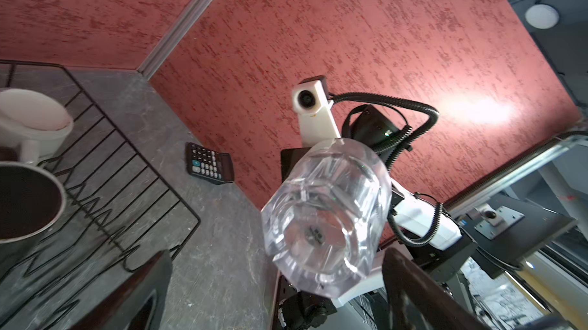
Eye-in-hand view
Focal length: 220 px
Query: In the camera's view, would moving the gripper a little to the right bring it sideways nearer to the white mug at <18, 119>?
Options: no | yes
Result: no
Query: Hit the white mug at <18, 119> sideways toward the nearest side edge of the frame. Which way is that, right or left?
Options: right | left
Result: left
